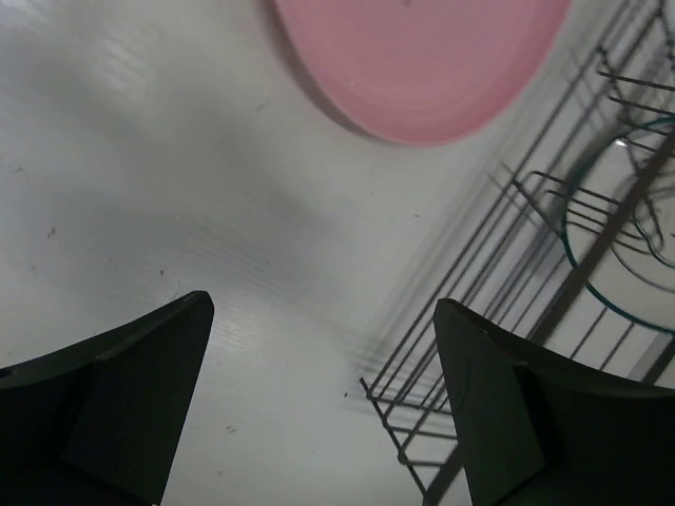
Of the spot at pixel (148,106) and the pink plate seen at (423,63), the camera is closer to the spot at pixel (148,106).
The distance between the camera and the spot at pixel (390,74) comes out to 228 mm.
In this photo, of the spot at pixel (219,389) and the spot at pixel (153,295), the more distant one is the spot at pixel (219,389).
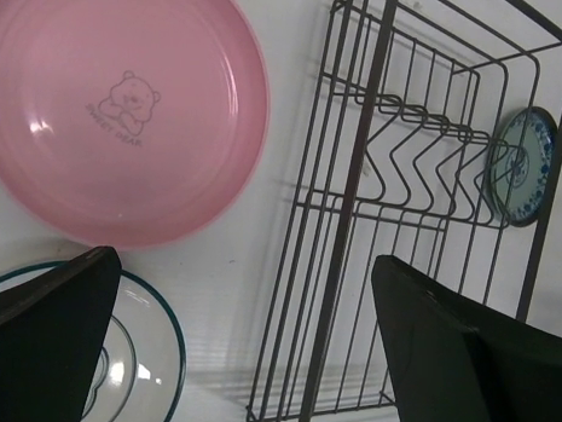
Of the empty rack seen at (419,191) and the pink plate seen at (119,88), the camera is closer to the pink plate.
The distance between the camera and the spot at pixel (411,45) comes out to 474 mm.
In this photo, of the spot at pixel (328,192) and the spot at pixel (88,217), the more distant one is the spot at pixel (328,192).
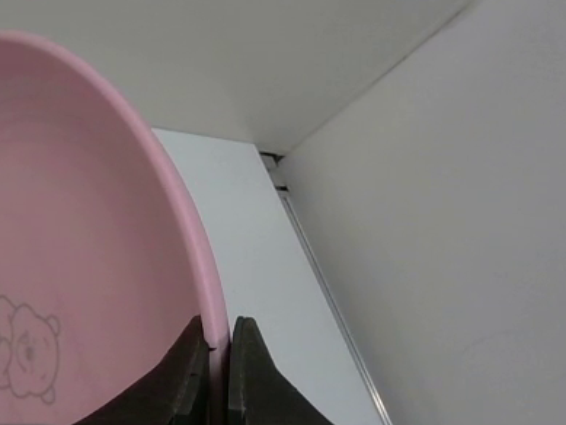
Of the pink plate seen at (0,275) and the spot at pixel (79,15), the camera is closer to the pink plate seen at (0,275).
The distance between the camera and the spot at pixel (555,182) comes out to 631 mm.
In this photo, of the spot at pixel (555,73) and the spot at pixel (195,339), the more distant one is the spot at pixel (555,73).
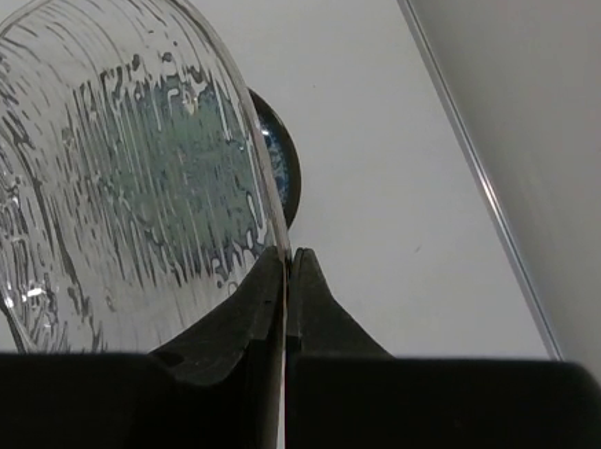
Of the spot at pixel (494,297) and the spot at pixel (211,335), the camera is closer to the spot at pixel (211,335).
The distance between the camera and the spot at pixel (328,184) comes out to 454 mm.
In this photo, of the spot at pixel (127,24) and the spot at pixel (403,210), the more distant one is the spot at pixel (403,210).
